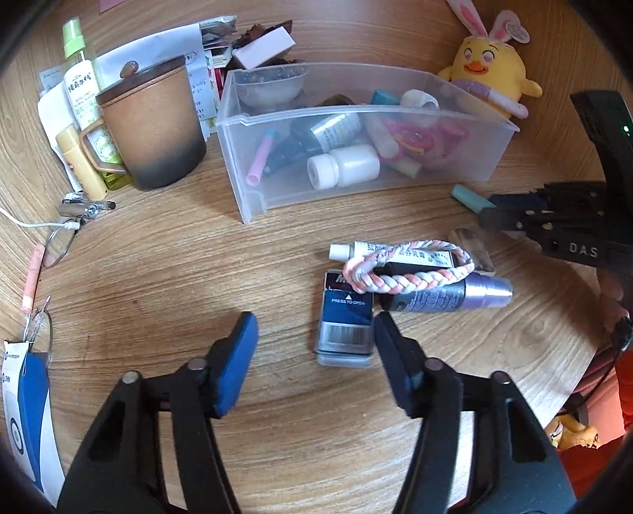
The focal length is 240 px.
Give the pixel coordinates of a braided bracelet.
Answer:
(396,273)

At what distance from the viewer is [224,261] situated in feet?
0.484

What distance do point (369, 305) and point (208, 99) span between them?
27.1 centimetres

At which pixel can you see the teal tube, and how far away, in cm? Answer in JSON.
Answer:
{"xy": [469, 197], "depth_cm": 17.0}

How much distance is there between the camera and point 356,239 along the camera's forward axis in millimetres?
159

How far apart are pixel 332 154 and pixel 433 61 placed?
16.39 inches

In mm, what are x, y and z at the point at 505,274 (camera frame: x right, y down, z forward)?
(142, 14, 141)

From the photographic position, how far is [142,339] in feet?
0.377

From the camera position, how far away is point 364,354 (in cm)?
10.8

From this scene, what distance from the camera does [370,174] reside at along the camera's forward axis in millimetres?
167

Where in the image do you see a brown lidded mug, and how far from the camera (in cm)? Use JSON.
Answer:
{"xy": [154, 127], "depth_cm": 14.4}

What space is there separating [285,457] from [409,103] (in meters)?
0.281

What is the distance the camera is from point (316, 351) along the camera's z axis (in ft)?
0.384

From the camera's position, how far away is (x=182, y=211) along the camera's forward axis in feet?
0.574

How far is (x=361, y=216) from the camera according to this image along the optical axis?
0.170 metres

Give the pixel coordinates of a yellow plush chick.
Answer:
[487, 67]

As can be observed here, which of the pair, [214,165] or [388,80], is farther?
[388,80]

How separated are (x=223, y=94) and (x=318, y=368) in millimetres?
181

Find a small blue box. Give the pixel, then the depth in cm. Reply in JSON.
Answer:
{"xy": [346, 316], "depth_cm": 11.9}

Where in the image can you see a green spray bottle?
(79,75)

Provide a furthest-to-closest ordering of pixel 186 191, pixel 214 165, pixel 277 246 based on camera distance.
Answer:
pixel 214 165, pixel 186 191, pixel 277 246

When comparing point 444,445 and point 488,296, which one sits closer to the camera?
point 444,445

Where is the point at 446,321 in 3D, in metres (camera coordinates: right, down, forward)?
(0.076, 0.039, 0.124)
